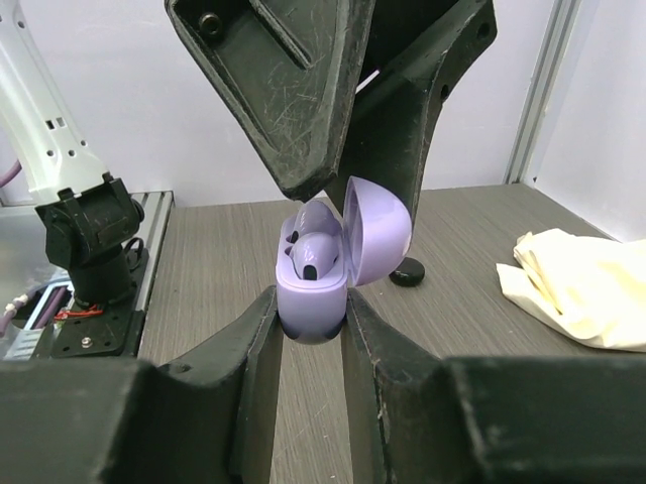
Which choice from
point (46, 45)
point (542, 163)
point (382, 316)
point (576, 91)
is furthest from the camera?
point (542, 163)

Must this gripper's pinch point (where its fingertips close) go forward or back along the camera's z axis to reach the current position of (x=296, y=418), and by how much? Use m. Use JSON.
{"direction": "forward", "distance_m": 0.204}

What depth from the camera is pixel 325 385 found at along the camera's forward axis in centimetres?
38.5

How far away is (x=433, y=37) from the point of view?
0.516 feet

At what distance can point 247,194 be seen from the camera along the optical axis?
77.0cm

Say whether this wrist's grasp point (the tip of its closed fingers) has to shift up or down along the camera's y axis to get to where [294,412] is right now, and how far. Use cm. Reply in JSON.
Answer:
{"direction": "down", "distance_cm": 13.3}

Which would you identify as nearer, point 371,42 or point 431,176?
point 371,42

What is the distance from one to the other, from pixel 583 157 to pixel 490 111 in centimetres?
18.9

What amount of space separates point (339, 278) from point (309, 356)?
32.7 centimetres

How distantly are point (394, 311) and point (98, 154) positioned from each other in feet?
1.861

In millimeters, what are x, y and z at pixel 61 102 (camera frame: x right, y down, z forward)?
(-247, -139, 378)

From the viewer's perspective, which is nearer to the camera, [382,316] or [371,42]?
[371,42]

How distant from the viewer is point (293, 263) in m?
0.113

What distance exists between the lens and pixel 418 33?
0.531 ft

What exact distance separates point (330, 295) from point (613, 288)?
1.535 feet

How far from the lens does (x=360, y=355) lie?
83 millimetres

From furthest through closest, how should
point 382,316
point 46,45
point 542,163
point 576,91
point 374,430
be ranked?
point 542,163
point 576,91
point 46,45
point 382,316
point 374,430

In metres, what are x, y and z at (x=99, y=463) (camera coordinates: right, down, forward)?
(-0.017, 0.017, 0.031)

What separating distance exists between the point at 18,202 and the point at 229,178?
372 millimetres

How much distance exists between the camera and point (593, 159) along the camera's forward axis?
68.6 centimetres

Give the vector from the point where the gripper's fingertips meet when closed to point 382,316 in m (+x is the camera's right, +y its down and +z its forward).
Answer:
(0.079, 0.065, 0.321)

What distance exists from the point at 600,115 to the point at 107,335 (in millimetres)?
811

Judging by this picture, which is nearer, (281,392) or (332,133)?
(332,133)

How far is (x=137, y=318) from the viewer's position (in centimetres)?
45.6

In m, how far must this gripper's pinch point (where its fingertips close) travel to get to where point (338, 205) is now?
0.035

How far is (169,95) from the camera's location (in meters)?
0.652

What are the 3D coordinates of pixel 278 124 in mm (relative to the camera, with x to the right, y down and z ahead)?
(-10, -32, 103)
